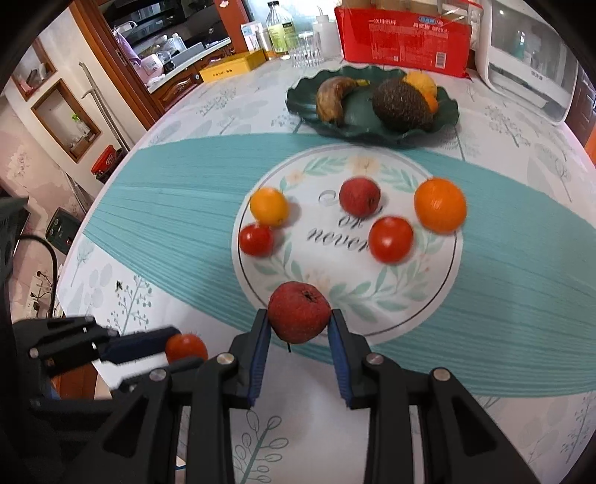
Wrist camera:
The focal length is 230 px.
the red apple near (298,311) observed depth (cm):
10.4
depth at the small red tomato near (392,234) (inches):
5.7
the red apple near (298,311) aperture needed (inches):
1.2
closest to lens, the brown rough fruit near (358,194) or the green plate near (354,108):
brown rough fruit
